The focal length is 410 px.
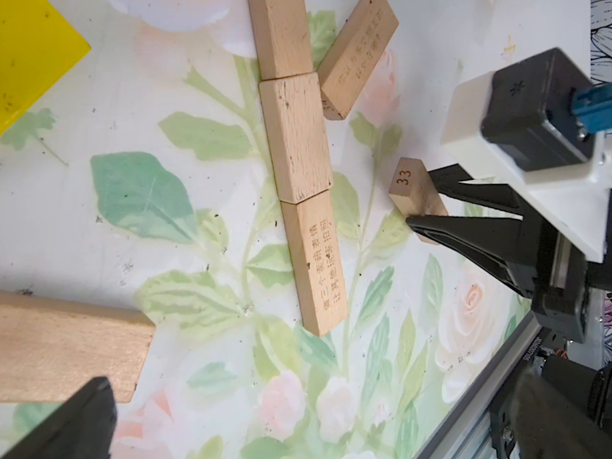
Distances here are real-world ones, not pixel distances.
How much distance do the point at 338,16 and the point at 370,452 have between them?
0.919ft

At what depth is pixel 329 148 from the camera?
0.218 m

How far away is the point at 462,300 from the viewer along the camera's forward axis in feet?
1.226

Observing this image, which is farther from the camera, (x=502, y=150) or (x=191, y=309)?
(x=191, y=309)

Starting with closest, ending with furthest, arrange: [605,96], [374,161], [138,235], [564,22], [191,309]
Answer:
[605,96]
[138,235]
[191,309]
[374,161]
[564,22]

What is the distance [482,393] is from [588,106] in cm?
35.8

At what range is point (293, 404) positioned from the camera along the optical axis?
0.254 meters

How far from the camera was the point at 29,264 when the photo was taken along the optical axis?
0.503ft

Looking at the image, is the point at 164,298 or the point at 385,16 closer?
the point at 164,298

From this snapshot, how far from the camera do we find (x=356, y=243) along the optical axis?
26.7 cm

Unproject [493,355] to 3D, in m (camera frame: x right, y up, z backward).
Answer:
(0.195, -0.118, -0.436)

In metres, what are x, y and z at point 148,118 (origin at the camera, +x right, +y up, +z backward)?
(-0.066, 0.044, -0.169)

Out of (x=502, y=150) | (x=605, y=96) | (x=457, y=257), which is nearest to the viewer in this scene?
(x=605, y=96)

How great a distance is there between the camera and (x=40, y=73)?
13.1 centimetres

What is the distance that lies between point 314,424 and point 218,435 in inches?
2.74

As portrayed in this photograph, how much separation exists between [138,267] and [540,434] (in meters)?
0.152

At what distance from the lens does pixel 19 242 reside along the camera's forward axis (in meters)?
0.150

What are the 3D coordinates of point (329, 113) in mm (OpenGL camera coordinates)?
(13, 63, -226)

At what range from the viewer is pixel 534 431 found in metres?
0.092

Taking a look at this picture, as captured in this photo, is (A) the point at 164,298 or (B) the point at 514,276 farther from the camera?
(B) the point at 514,276

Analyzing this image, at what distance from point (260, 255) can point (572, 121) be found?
0.498 ft

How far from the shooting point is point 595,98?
134mm

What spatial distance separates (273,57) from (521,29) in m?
0.321
